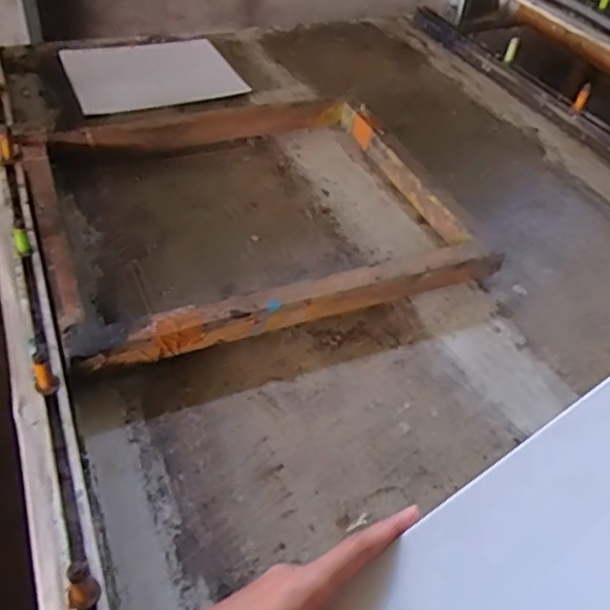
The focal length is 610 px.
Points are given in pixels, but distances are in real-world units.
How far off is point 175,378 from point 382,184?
0.444 metres

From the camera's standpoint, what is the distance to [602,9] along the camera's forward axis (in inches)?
54.35

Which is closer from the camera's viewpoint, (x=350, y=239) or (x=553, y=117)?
(x=350, y=239)

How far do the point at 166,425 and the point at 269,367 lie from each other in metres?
0.121

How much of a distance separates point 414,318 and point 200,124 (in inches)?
17.73

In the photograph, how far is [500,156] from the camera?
996 mm

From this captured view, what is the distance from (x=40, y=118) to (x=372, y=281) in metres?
0.587

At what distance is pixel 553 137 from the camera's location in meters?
1.031

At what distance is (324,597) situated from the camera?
0.319 meters

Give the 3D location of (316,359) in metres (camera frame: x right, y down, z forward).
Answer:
(0.011, 0.057, 0.659)

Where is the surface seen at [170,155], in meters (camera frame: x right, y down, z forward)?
(-0.197, -0.218, 0.880)

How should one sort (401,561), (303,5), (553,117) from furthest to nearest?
1. (303,5)
2. (553,117)
3. (401,561)

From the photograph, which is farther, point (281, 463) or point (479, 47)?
point (479, 47)

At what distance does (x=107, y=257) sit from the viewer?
2.422ft

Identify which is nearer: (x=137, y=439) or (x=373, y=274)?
(x=137, y=439)

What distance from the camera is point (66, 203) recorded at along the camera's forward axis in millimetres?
754

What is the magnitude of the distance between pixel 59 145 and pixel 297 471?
55.3cm

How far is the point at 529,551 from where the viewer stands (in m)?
0.340

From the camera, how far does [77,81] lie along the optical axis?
39.30 inches

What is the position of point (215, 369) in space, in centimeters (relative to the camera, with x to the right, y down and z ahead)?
(-9.2, 6.5, 62.6)

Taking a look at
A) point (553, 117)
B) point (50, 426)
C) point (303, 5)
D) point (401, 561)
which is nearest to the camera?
point (401, 561)

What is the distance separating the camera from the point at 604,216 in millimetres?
897

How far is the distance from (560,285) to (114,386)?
1.794 ft
